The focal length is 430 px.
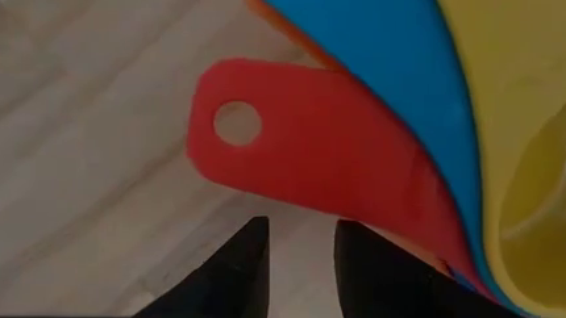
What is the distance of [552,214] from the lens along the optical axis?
125 mm

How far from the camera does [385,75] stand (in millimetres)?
88

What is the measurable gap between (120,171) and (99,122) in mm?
17

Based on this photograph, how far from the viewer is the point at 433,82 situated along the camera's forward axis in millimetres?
88

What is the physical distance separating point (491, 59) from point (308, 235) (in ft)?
0.309

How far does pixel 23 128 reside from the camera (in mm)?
126

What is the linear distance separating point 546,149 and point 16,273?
0.163m

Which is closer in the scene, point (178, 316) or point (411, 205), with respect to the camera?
point (178, 316)

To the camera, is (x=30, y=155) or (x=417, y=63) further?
(x=30, y=155)

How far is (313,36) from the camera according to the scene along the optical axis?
3.43 inches

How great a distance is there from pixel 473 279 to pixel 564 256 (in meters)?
0.036

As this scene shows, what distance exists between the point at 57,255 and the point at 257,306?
0.089 m

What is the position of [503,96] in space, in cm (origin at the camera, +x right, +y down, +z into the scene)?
(4.6, -1.3, 9.0)

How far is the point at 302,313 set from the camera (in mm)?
166

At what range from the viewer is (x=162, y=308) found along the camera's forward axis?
63 mm

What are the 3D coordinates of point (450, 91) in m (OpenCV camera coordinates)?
(0.035, -0.014, 0.089)

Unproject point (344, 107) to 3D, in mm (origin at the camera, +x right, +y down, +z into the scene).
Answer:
(13, -11, 91)

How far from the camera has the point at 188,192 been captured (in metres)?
0.144

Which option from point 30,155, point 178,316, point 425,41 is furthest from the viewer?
point 30,155

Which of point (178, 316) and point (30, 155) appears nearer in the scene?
point (178, 316)

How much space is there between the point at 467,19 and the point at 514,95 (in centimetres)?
1.9

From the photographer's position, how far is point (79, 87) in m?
0.129

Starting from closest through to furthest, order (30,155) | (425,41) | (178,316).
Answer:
1. (178,316)
2. (425,41)
3. (30,155)
